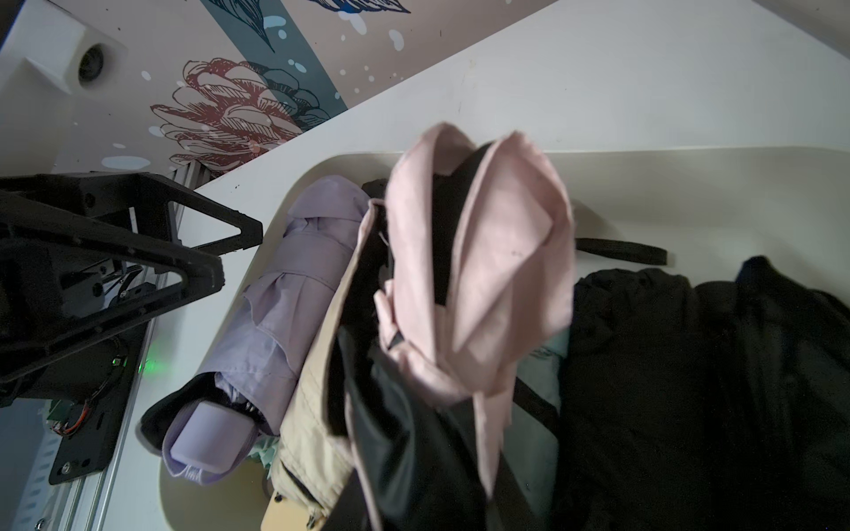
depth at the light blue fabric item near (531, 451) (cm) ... 14.1
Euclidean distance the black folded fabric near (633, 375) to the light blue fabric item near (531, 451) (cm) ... 5.8
